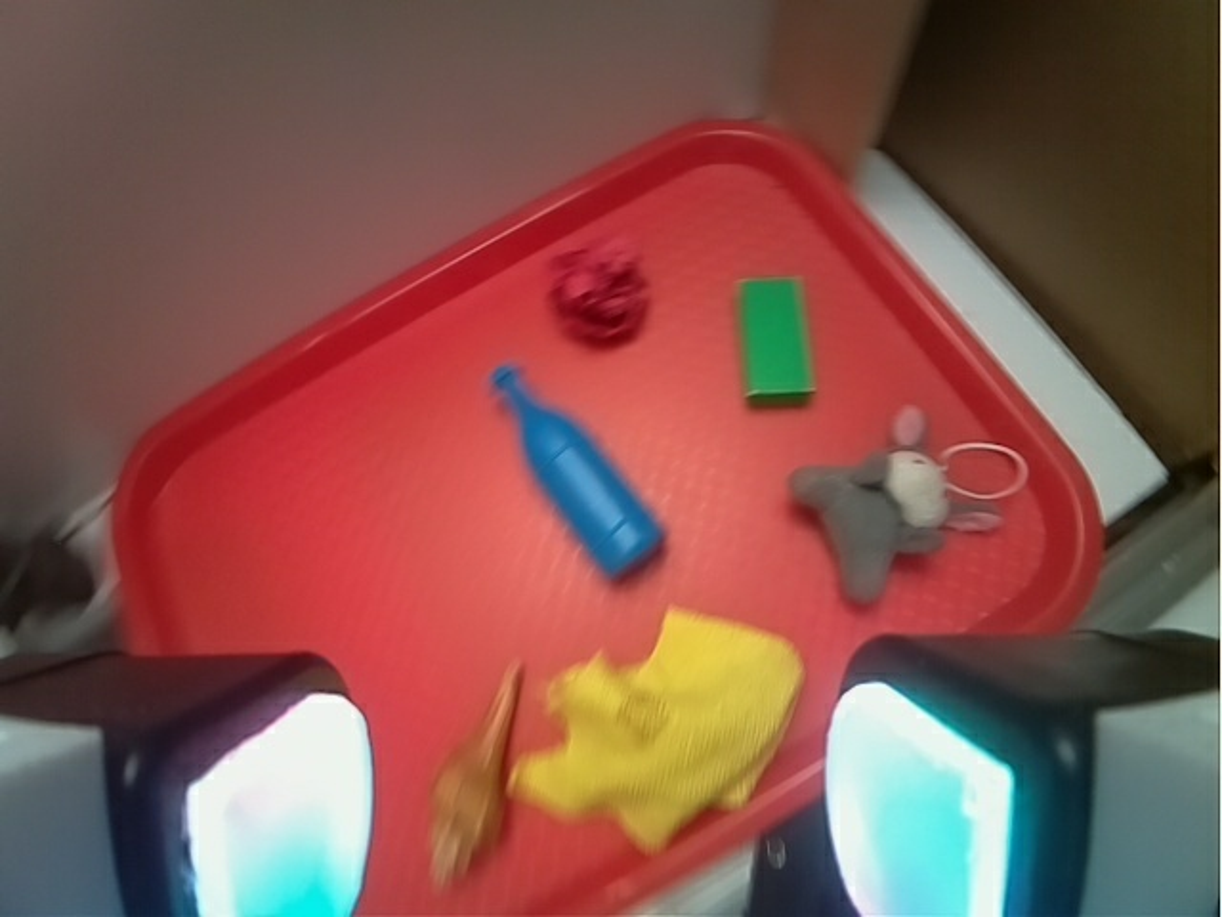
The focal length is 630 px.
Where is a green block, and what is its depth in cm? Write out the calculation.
Position in the image: (778, 367)
Endpoints: (741, 344), (807, 339)
Apparent span = sqrt((807 - 741)**2 + (344 - 339)**2) = 66 px
True span ~ 3.1 cm
Distance = focal length * true span / apparent span = 630 * 3.1 / 66 = 29.6 cm
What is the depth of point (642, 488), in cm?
29.6
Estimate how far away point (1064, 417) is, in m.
0.284
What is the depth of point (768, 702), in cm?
24.5
